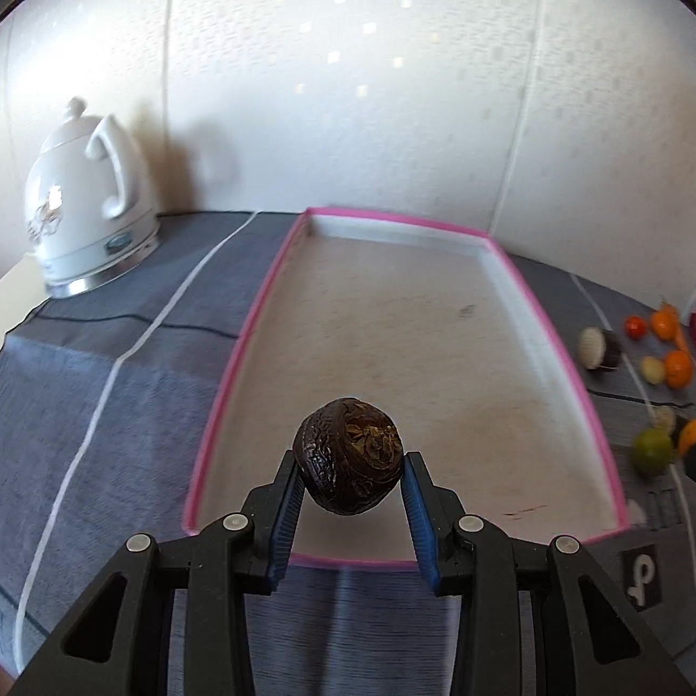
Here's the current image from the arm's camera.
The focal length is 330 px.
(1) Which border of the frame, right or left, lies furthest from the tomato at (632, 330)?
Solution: Left.
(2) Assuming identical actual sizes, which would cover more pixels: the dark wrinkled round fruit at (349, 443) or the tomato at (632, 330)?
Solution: The dark wrinkled round fruit.
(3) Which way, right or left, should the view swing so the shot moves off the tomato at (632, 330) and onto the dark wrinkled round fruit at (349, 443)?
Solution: Left.
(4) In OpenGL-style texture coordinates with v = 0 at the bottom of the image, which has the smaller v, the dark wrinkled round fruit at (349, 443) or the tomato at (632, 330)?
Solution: The dark wrinkled round fruit.
